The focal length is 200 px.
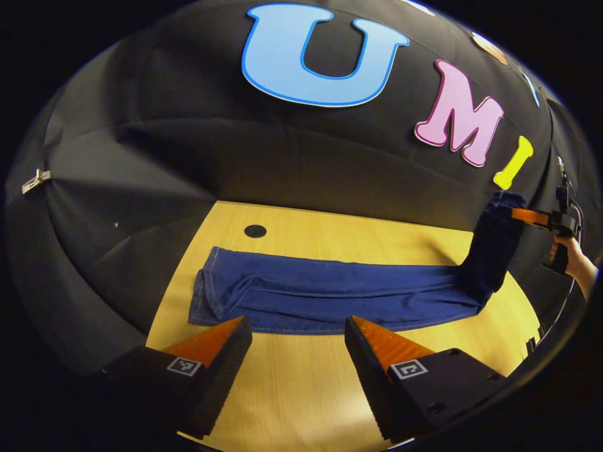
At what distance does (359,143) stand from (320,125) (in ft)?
0.330

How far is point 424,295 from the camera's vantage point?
0.369 m

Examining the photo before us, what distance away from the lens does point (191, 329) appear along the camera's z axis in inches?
9.81

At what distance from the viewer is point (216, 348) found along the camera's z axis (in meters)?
0.091

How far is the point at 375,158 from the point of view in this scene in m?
0.430

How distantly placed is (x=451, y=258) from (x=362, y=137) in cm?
49.7

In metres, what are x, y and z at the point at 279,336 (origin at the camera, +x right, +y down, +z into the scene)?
(-0.036, 0.200, 0.276)

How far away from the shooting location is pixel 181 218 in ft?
1.636

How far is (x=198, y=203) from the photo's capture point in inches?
20.06

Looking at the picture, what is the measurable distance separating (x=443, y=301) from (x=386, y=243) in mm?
240

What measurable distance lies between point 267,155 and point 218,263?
0.286 m

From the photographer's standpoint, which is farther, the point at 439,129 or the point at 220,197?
the point at 220,197

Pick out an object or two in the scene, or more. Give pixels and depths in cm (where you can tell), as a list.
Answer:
- light wooden table [303,389]
- cuffs [205,295]: 30.1 cm

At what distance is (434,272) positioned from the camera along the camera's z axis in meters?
0.436

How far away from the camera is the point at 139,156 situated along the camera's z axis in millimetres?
349

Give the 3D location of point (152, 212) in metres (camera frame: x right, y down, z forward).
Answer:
(-0.398, -0.043, 0.429)

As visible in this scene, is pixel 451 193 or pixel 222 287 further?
pixel 451 193
